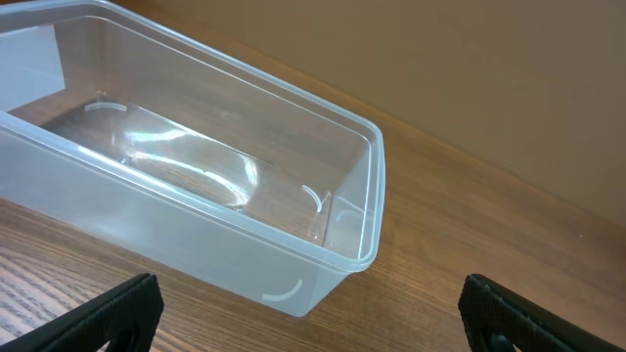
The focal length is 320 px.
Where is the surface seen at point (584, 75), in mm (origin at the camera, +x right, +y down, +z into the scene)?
(428, -161, 499)

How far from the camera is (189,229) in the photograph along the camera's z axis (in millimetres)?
200

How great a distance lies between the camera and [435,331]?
0.288 m

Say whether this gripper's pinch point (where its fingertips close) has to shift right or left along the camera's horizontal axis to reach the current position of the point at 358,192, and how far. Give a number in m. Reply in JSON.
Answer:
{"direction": "right", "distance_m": 0.039}

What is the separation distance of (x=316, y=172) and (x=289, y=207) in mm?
59

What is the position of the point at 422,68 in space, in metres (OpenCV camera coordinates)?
(0.188, -0.189, 0.555)

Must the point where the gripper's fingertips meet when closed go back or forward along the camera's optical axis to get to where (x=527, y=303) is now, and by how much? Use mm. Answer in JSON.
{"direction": "back", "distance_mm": 24}

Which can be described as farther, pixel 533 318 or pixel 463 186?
pixel 463 186

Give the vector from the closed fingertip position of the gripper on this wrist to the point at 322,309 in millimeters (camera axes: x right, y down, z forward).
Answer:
(7, 76, 166)

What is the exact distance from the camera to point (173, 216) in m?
0.195

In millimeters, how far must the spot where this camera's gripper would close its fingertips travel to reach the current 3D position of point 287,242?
87

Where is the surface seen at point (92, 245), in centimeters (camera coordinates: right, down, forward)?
(-16.2, 5.0, 22.9)

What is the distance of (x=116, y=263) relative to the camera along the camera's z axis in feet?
0.742

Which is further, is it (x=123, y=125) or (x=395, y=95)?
(x=395, y=95)

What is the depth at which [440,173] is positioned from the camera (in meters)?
0.513

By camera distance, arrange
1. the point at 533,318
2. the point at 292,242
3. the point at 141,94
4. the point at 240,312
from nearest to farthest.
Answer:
the point at 533,318
the point at 292,242
the point at 240,312
the point at 141,94

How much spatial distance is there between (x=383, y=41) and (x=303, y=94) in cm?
30.6

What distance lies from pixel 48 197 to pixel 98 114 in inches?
5.45

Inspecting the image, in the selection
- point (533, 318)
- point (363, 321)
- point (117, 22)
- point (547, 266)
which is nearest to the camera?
point (533, 318)

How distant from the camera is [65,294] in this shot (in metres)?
0.201

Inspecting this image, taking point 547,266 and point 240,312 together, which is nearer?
point 240,312

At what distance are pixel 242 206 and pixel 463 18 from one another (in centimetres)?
45.2

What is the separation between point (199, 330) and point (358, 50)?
0.505m

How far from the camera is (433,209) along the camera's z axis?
16.94 inches

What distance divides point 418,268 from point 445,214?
12.6 cm

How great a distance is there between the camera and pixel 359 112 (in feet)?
1.867

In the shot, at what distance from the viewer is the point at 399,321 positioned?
0.281 meters
